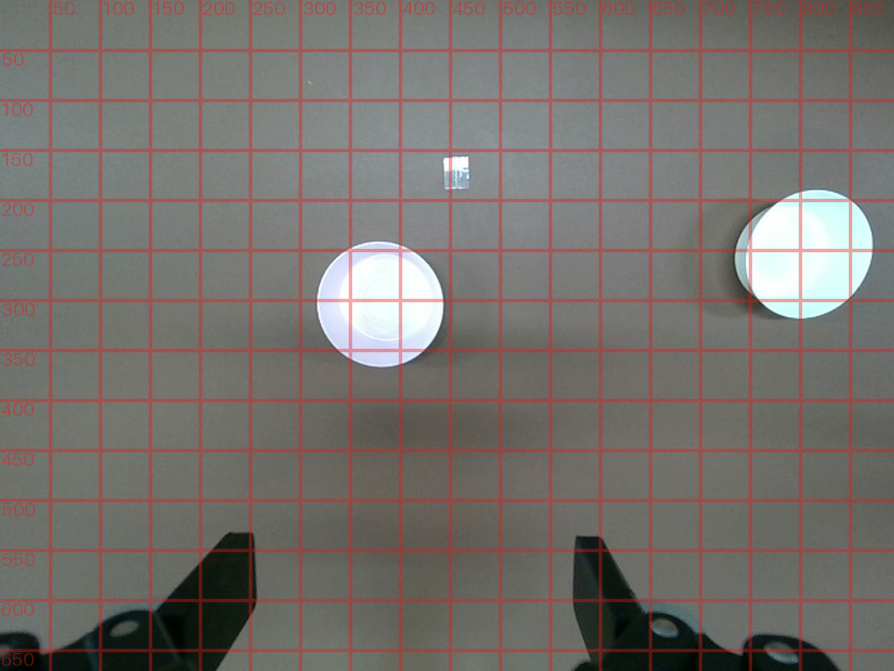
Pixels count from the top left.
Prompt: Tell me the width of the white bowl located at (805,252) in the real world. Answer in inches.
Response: 4.8 in.

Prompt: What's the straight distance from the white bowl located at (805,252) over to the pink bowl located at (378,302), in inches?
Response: 16.5 in.

